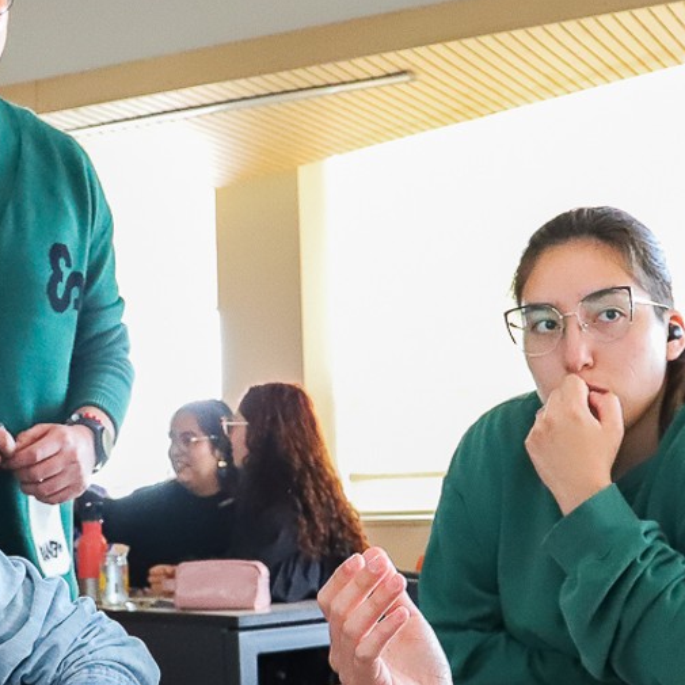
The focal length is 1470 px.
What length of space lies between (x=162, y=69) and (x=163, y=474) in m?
2.38

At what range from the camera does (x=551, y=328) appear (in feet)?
6.15

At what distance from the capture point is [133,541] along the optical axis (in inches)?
201

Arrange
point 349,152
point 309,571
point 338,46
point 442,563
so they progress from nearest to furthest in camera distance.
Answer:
point 442,563, point 309,571, point 338,46, point 349,152

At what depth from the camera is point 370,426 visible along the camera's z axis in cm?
737

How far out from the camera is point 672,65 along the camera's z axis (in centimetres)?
603

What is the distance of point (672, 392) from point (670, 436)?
10 centimetres

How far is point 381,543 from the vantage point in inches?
270

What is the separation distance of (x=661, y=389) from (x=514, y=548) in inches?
10.8

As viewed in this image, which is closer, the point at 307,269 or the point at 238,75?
the point at 238,75

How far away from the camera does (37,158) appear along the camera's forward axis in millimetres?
2012

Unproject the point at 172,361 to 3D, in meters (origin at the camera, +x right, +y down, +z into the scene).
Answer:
(-0.92, 0.10, 7.98)

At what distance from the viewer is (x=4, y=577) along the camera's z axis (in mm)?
1423

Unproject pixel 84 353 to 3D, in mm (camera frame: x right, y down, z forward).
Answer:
(-364, 15, 2079)

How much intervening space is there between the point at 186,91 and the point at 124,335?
4428 mm

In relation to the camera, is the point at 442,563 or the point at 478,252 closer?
the point at 442,563

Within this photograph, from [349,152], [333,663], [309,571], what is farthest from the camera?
[349,152]

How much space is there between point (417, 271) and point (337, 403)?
2.53 ft

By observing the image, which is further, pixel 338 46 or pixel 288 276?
pixel 288 276

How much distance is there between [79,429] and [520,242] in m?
5.04

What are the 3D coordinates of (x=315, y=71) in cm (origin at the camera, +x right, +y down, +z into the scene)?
(-11, -110, 611)

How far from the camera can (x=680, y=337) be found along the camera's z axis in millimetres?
1899

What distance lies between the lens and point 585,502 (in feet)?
5.52
